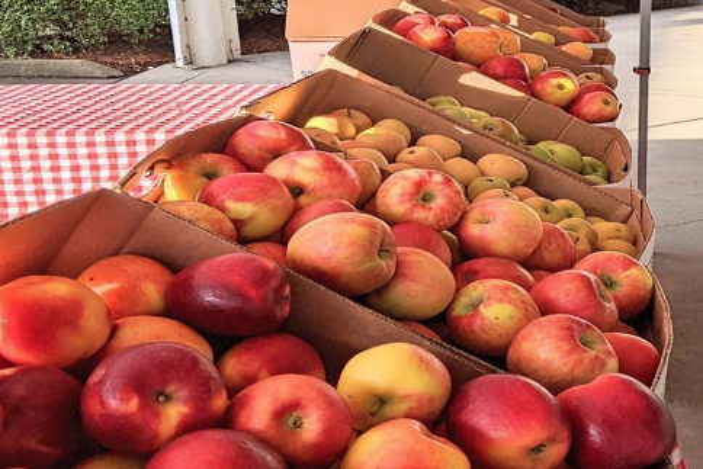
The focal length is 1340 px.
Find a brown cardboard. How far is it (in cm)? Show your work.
Pixel: (474, 95)
Opposite edges: (340, 42), (631, 156)
Apparent size = √((631 - 340)² + (156 - 42)²) = 313 px
True size ≈ 40.8 cm
Distance from the camera = focal length · true size / apparent size = 1340 · 40.8 / 313 = 174.7 cm
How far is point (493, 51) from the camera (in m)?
1.92
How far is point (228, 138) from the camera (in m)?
1.34
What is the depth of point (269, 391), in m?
0.98
